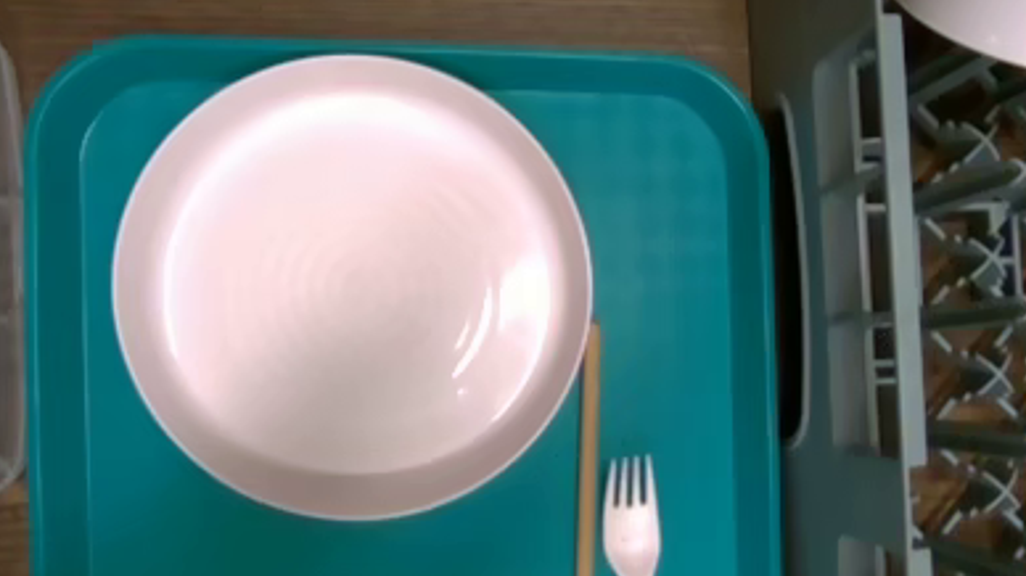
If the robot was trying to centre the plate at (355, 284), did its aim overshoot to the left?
no
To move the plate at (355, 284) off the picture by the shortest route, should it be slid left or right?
left
